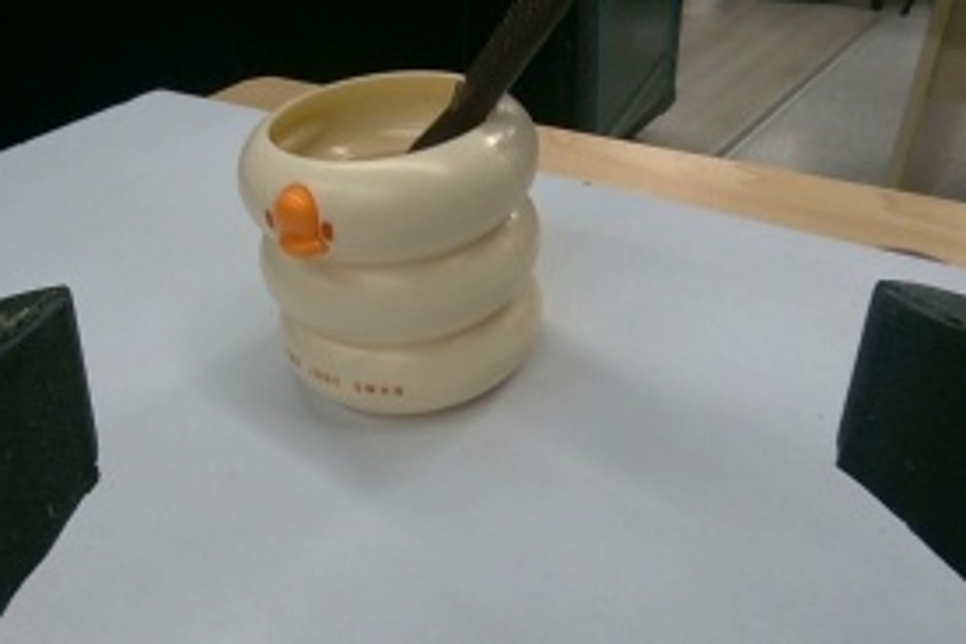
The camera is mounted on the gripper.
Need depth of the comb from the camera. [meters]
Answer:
From the lens, the comb is about 0.220 m away.
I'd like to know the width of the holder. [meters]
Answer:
For the holder, the width is 0.096 m.
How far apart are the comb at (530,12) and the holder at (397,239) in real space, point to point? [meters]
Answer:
Between the comb and the holder, the distance is 0.076 m.
